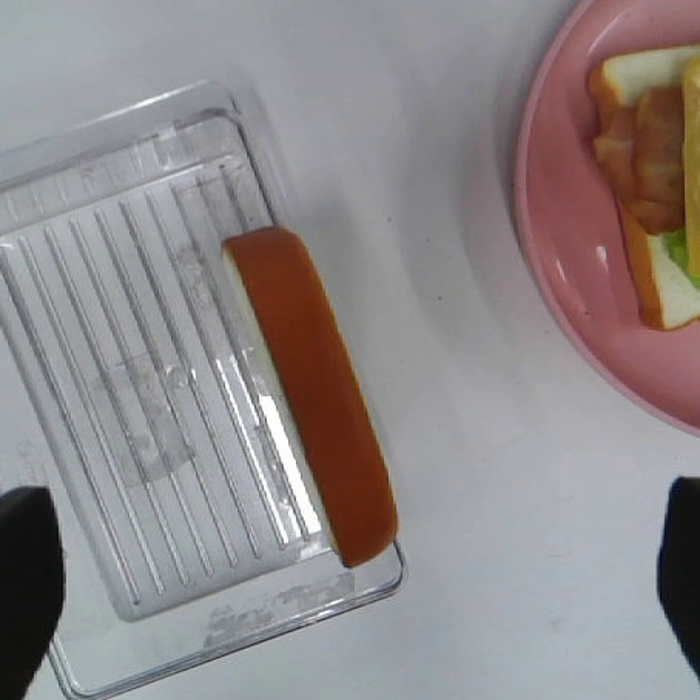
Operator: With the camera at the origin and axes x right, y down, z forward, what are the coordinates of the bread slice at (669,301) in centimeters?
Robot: (12.1, -1.4, 29.9)
